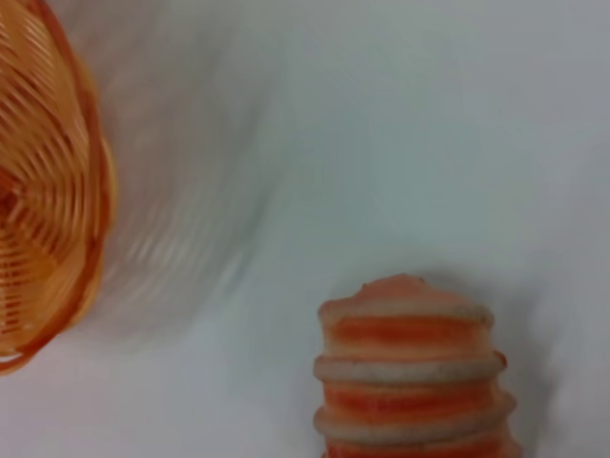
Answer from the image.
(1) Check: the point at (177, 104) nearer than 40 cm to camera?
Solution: yes
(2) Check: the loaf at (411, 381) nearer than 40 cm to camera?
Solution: yes
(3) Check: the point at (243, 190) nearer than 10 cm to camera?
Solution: no
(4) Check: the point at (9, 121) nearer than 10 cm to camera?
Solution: no
